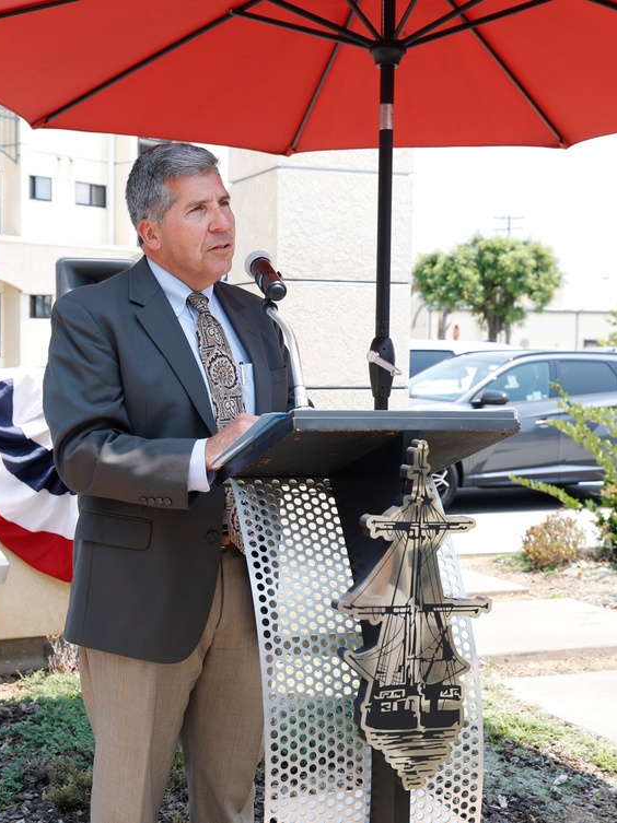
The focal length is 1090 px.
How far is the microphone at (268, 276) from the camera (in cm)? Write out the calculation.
Opposite edges: (251, 252), (279, 301)
True size across the view ≈ 13.5 cm
Size in pixels = √((279 − 251)² + (301 − 252)²) = 56 px
Distance = focal length × true size / size in pixels = 1090 × 13.5 / 56 = 262.8 cm
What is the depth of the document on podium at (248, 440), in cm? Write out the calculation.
Opposite edges: (212, 467), (278, 412)
True size across the view ≈ 15.0 cm
Size in pixels = √((278 − 212)² + (467 − 412)²) = 86 px
Distance = focal length × true size / size in pixels = 1090 × 15.0 / 86 = 190.1 cm
